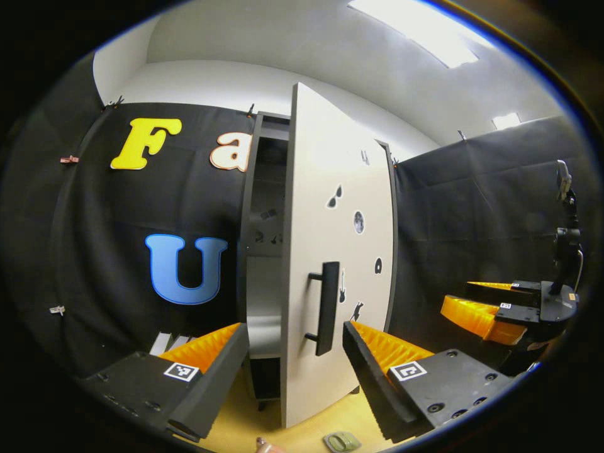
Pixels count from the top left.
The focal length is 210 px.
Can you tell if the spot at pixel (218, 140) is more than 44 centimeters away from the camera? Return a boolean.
True
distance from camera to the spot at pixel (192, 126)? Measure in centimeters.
72.4 centimeters.
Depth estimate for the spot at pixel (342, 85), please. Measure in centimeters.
166.8 centimeters.
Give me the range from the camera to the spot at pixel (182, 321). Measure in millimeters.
608 millimeters.
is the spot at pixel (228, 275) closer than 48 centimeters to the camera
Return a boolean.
False
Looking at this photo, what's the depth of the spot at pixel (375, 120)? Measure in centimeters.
174.4 centimeters.
